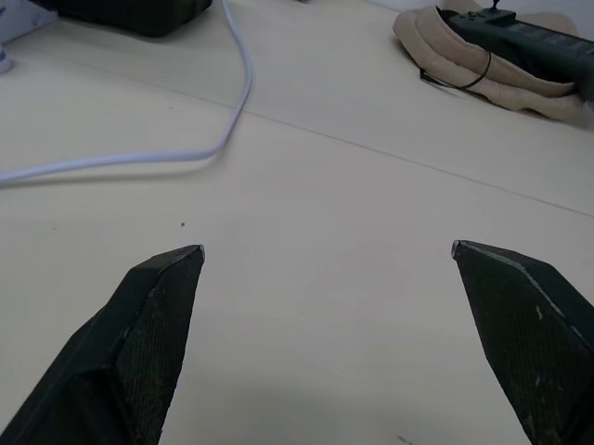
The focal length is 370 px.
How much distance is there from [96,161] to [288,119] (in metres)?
0.14

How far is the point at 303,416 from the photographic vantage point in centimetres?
11.8

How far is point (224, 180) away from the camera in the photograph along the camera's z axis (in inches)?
8.63

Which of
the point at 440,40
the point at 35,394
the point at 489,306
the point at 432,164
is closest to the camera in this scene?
the point at 35,394

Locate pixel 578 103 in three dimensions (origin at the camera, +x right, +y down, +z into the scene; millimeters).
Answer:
(304, -127, 384)

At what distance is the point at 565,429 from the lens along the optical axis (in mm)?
61

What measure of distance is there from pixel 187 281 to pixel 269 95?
0.24m

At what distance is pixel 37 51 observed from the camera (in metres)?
0.27

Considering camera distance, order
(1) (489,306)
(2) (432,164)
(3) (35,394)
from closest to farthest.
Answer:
(3) (35,394) < (1) (489,306) < (2) (432,164)

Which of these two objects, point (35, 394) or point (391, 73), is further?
point (391, 73)

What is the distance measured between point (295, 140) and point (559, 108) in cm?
31.0

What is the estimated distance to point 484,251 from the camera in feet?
0.29

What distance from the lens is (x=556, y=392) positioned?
6.3 centimetres

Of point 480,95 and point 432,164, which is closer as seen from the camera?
point 432,164

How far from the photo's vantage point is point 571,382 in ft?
0.20

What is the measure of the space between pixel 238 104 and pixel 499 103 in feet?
0.94

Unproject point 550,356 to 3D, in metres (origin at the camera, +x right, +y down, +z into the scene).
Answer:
(0.046, 0.024, 0.065)

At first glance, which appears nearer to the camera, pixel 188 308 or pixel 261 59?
pixel 188 308

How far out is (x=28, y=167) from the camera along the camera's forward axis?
191mm

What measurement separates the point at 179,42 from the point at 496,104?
0.33m

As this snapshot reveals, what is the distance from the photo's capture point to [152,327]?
0.224 feet

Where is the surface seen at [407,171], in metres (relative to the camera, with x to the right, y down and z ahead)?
(0.085, -0.037, 0.269)

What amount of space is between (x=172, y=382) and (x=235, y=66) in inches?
11.91
